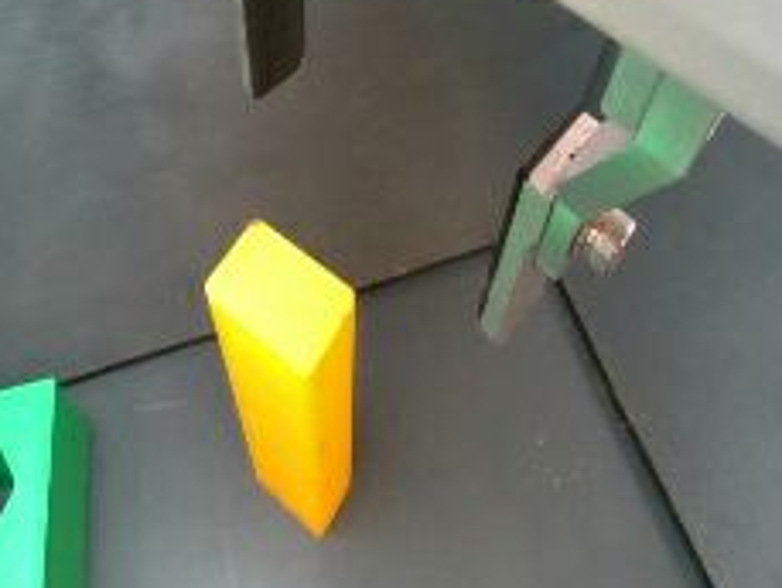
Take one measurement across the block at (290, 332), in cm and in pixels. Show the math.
Real span ≈ 14.3 cm
Edge pixels: (260, 222), (338, 505)
Span in the image = √((338 − 260)² + (505 − 222)²) = 294 px
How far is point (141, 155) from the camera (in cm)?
33.0
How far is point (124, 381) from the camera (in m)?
0.351
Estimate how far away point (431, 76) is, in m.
0.359
